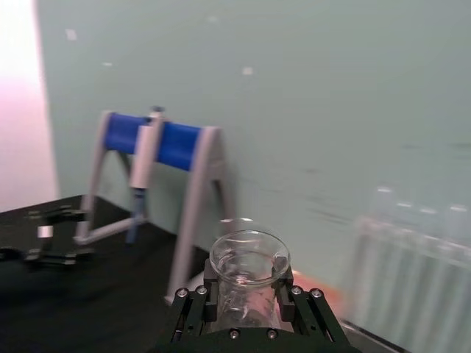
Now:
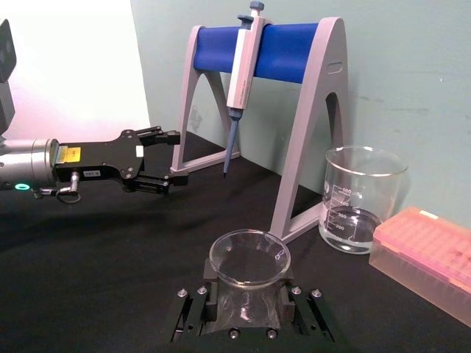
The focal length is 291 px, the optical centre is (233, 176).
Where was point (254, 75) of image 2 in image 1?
[155, 160]
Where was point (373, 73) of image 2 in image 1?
[248, 162]
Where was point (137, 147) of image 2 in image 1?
[44, 227]
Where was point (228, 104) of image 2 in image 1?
[132, 184]
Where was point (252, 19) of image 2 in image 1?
[153, 119]
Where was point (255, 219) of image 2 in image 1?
[157, 285]
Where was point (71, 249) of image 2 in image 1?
out of view
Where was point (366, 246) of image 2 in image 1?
hidden
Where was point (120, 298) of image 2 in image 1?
out of view
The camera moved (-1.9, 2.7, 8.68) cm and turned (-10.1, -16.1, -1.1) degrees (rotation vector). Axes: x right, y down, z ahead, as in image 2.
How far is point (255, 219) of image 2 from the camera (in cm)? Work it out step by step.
In image 1: (157, 285)
Lens distortion: small
Corrected for the turn = (157, 285) rotated by (10.1, 16.1, 1.1) degrees = (241, 226)
Disparity in x = 241 − 255 = -14 px
Pixels from centre = 241 − 233 = 8 px
Depth = (focal length × move right − pixels from centre × move ahead) / disparity = (291 × (-1.9) − 8 × 8.68) / (-14) = (-552.9 − 69.44) / (-14) = -622.34 / (-14) = 44.5 cm
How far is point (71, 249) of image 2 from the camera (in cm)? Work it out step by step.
In image 1: out of view, so can't triangulate
Depth ≈ 38.5 cm
